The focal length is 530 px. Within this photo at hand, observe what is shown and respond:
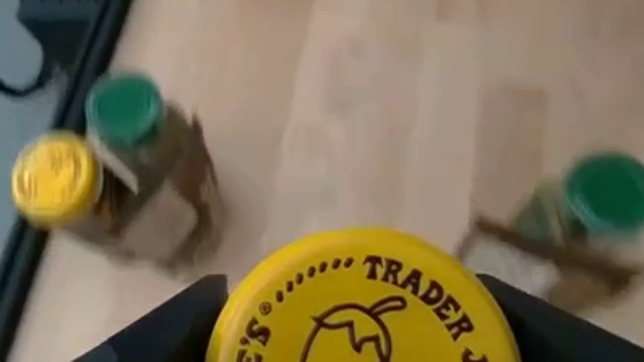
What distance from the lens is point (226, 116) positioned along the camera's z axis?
0.413m

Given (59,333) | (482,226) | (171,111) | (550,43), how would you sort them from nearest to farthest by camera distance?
1. (482,226)
2. (171,111)
3. (59,333)
4. (550,43)

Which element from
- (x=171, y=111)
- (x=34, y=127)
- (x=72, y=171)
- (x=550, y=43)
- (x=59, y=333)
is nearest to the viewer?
(x=72, y=171)

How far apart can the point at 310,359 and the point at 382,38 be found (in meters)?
0.386

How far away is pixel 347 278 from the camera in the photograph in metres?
0.078

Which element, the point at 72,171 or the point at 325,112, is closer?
the point at 72,171

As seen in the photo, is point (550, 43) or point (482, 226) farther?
point (550, 43)

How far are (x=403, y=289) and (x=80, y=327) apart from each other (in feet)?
1.121

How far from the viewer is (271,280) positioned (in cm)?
7.8

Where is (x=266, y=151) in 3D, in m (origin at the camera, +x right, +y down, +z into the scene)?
(-0.042, -0.021, 0.399)

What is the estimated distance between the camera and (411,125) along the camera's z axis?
400mm

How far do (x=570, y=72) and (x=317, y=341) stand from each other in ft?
1.300

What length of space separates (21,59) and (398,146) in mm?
1438

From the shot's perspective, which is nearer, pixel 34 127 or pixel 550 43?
pixel 550 43

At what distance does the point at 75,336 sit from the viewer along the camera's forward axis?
1.155 ft

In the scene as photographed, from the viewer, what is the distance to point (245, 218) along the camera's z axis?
37.9cm

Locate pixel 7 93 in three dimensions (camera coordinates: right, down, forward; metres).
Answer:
(-0.780, -0.216, 1.274)

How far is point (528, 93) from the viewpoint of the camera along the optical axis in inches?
15.91

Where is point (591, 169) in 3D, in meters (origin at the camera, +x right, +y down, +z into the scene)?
(0.132, -0.005, 0.265)

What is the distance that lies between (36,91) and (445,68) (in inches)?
52.56

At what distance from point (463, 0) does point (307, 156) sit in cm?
18.4

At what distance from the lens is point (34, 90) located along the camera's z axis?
136.9 cm

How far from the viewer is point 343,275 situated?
79 mm
